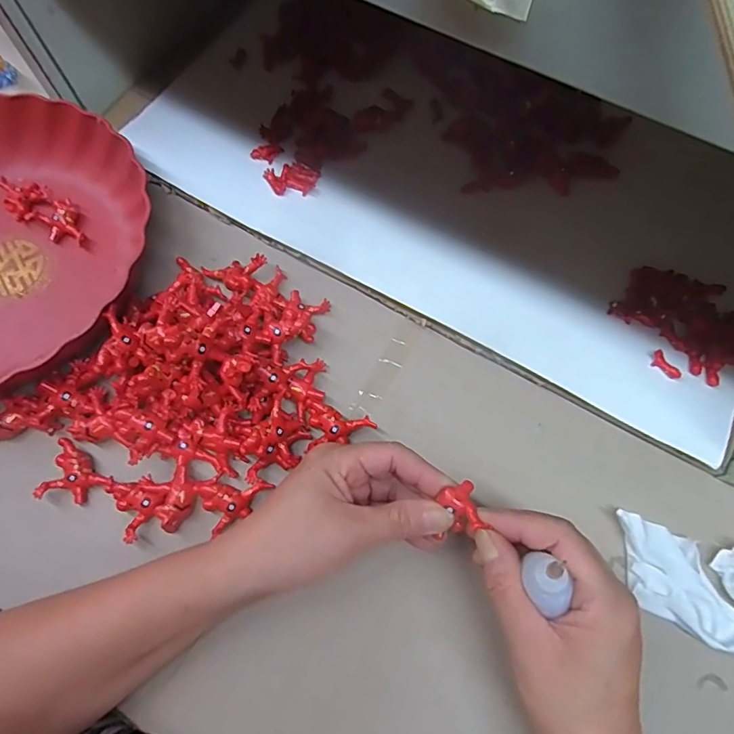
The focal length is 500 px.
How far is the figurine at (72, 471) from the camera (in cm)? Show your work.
Opposite edges: (66, 438), (37, 498)
Real span ≈ 4.4 cm
Span in the image = √((66 - 37)² + (498 - 438)²) = 67 px
Distance = focal length · real span / span in the image = 500 · 4.4 / 67 = 32.8 cm
